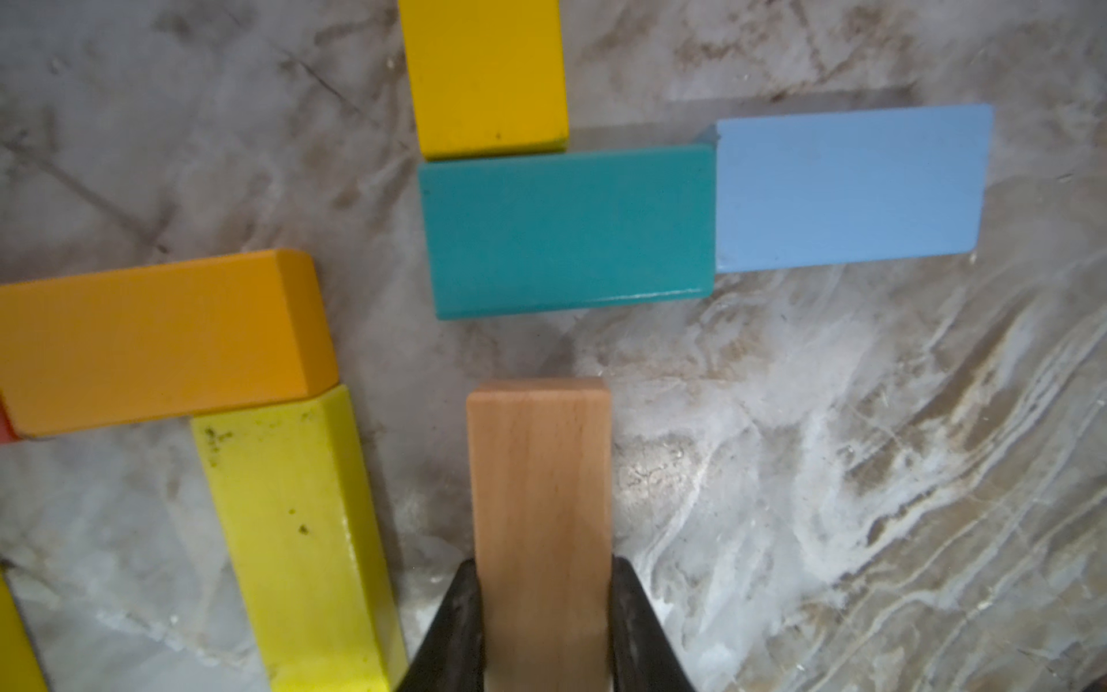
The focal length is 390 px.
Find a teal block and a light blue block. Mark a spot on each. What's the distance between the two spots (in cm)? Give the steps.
Teal block: at (555, 232), depth ~ 7.9 cm
Light blue block: at (859, 185), depth ~ 8.2 cm
Difference in the image plane ~ 6.5 cm
Depth difference = 8.2 - 7.9 = 0.3 cm
Straight-line distance = sqrt(difference in the image plane**2 + depth difference**2) = sqrt(6.5**2 + 0.3**2) = 6.5 cm
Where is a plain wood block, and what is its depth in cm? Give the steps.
Location: (539, 424)
Opposite edges: (474, 536), (610, 535)
Size in the image = sqrt((610 - 474)**2 + (536 - 535)**2) = 136 px
Real size ~ 2.9 cm
Depth = focal length * real size / size in the image = 390 * 2.9 / 136 = 8.3 cm
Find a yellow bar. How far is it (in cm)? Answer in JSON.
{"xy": [278, 455], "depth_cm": 8.5}
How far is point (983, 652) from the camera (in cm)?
12.6
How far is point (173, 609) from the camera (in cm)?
10.5
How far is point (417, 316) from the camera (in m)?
0.10
